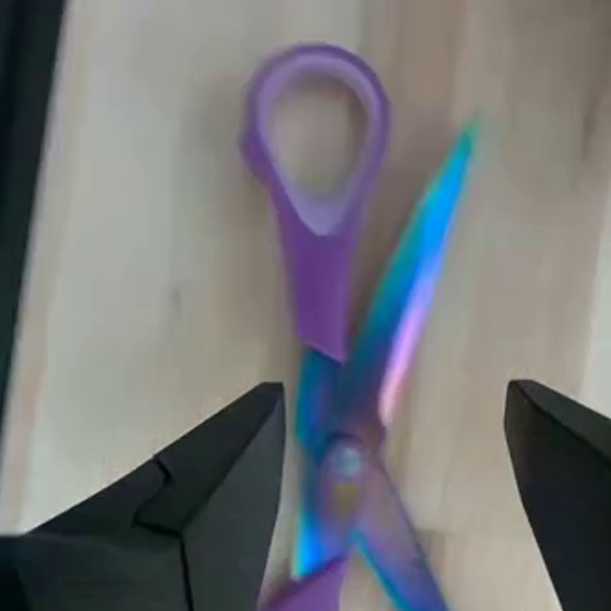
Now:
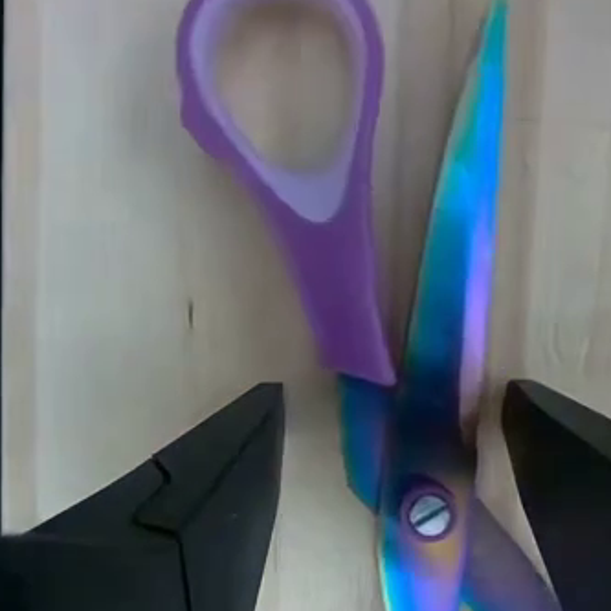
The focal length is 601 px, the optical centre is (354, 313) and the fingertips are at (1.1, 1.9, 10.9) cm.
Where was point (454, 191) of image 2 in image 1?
[418, 234]
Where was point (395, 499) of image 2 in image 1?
[322, 450]
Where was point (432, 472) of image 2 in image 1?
[354, 430]
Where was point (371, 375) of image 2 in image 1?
[331, 352]
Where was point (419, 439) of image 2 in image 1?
[348, 406]
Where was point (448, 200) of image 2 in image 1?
[413, 240]
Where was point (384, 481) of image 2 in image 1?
[317, 435]
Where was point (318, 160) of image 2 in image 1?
[327, 195]
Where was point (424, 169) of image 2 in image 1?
[387, 219]
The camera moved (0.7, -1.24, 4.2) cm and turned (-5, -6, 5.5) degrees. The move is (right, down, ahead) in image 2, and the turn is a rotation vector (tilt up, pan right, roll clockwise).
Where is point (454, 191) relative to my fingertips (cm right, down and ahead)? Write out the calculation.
Match in image 1: (418, 234)
Lens distortion: too large to triangulate
Depth ≈ 9.8 cm
Right of the camera = (x − centre x) × depth ÷ focal length = (454 − 354) × 9.8 ÷ 601 = 1.6 cm
Down from the camera = (y − centre y) × depth ÷ focal length = (191 − 313) × 9.8 ÷ 601 = -2.0 cm
Offset = (right, down, depth) − fingertips = (1.6, -2.0, 9.8) − (1.1, 1.9, 10.9) = (0.5, -3.9, -1.1) cm
Would closing now pinch that exact spot? no
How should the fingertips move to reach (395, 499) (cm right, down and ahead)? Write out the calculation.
Match in image 1: (322, 450)
Lens distortion: small
Without the rotation = (322, 450) rotated by (5, 6, -5.5) degrees = (396, 395)
Parallax in y = 395 − 499 = -104 px
Pixels from centre = 395 − 313 = 82 px
Depth = (focal length × move down − pixels from centre × move ahead) ÷ parallax = (601 × (-1.24) − 82 × 4.2) ÷ (-104) = (-745.24 − 344.4) ÷ (-104) = -1089.64 ÷ (-104) = 10.5 cm
Right of the camera = (x − centre x) × depth ÷ focal length = (395 − 354) × 10.5 ÷ 601 = 0.7 cm
Down from the camera = (y − centre y) × depth ÷ focal length = (499 − 313) × 10.5 ÷ 601 = 3.2 cm
Offset = (right, down, depth) − fingertips = (0.7, 3.2, 10.5) − (1.1, 1.9, 10.9) = (-0.4, 1.3, -0.4) cm
Would closing now pinch that exact spot? maybe
